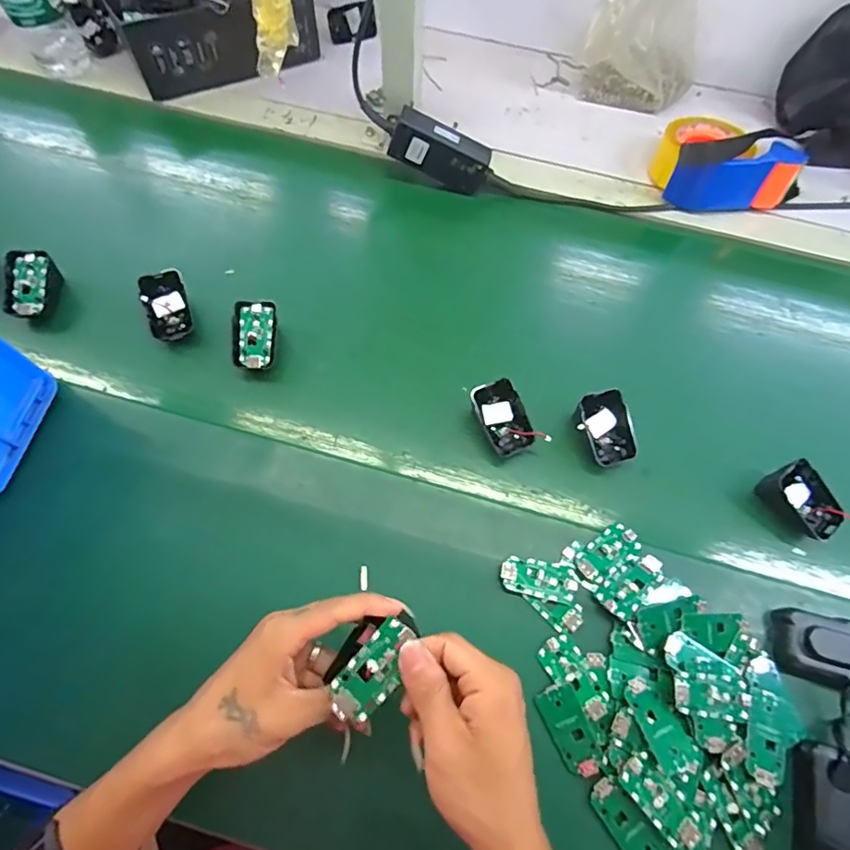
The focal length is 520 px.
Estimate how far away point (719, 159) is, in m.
0.592
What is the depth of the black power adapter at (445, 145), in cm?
61.2
